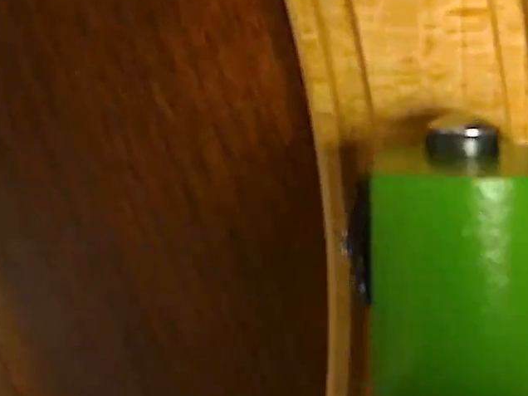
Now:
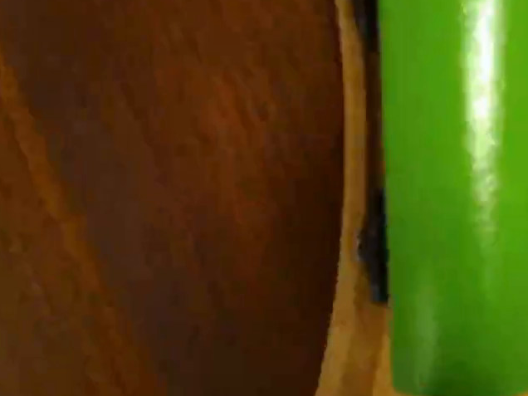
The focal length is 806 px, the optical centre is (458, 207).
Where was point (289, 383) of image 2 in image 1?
out of view
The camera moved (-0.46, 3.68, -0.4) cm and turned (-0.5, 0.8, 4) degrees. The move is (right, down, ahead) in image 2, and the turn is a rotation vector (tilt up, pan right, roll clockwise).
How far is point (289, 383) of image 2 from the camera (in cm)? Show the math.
Same point in image 1: out of view, so can't triangulate
Depth: about 15.7 cm
